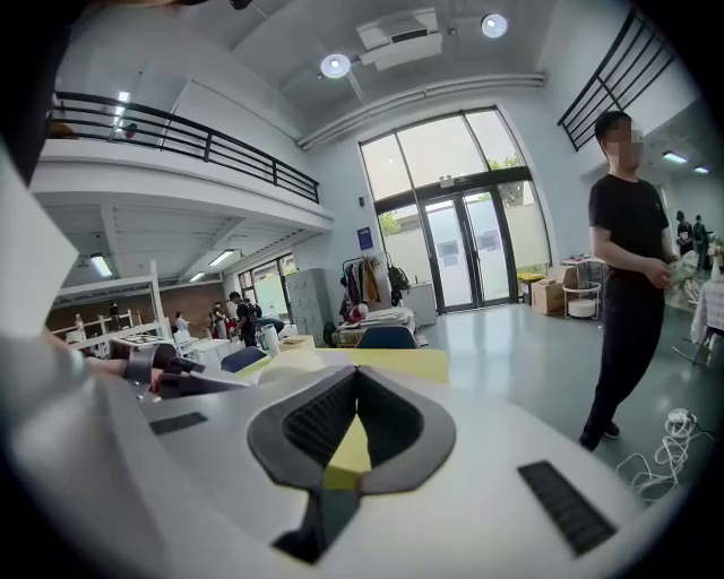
more distant: the point at <467, 301> or the point at <225, 218> = the point at <467, 301>
the point at <472, 335> observed depth = 222 cm
the point at <401, 169> depth from viewpoint = 339 cm
viewer distance to the point at <316, 299> = 379 cm
